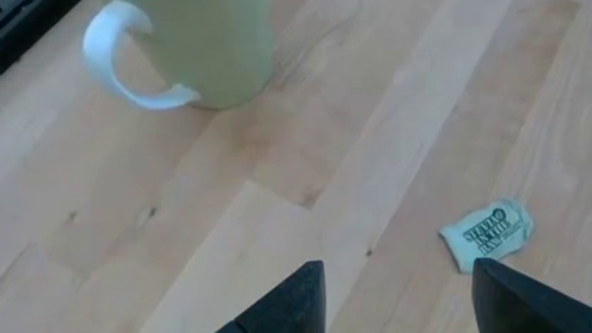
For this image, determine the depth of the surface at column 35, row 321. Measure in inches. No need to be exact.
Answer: approx. 11 in
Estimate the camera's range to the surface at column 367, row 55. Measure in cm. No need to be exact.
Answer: approx. 35 cm
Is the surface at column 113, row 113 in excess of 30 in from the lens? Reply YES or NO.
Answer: NO
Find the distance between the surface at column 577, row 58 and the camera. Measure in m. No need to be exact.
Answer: approx. 0.32 m
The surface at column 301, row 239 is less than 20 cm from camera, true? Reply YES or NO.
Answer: NO
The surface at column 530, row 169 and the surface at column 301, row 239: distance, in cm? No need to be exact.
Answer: approx. 16 cm
